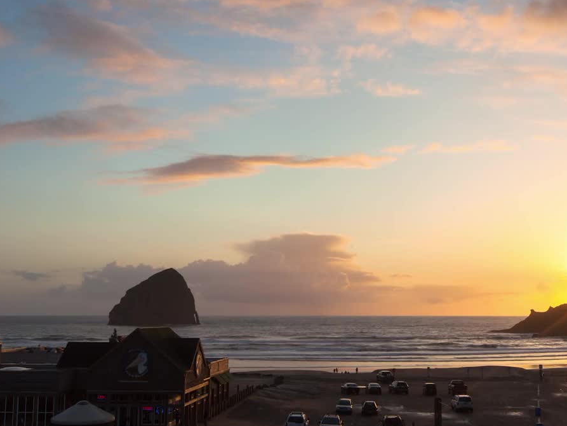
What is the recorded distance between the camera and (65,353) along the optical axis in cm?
5396

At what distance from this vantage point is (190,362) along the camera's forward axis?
168 ft

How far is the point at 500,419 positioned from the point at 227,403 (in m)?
23.0

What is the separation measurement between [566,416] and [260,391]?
31088 mm

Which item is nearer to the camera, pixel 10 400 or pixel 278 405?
pixel 10 400

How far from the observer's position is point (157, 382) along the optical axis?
48971 mm

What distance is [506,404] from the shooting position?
212 feet

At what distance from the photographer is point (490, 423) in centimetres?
5331

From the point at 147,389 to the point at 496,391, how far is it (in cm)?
4242

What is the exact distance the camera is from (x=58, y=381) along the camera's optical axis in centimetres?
4779

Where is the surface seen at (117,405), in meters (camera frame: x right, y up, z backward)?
(-11.27, -13.06, -49.18)

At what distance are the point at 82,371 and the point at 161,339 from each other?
579cm

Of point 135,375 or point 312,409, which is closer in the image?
point 135,375

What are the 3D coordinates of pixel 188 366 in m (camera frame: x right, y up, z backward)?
(-6.71, -10.85, -50.86)

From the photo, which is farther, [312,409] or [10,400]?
[312,409]

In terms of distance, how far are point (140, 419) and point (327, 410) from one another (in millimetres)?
19264

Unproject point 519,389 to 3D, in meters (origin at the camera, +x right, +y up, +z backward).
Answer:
(26.03, -19.50, -77.10)

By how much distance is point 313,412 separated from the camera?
6032cm

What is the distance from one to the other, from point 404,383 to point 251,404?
1942 centimetres

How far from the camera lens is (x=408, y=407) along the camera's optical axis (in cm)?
6350

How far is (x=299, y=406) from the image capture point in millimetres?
64530
